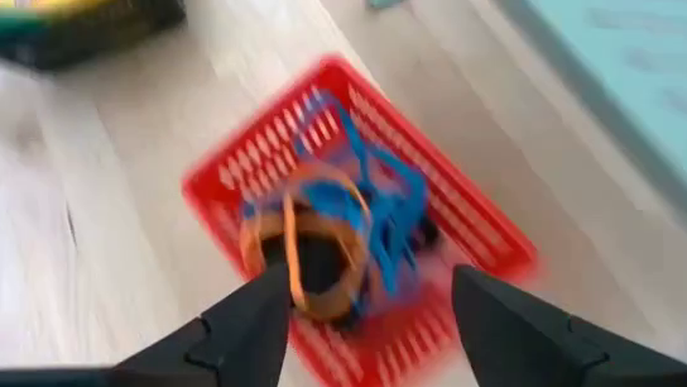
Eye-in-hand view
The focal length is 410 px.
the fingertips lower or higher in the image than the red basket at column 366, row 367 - higher
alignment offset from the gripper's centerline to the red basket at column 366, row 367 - right by 0.4 centimetres, down by 9.8 centimetres
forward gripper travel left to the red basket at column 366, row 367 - 7.9 centimetres
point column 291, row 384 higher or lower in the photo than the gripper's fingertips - lower
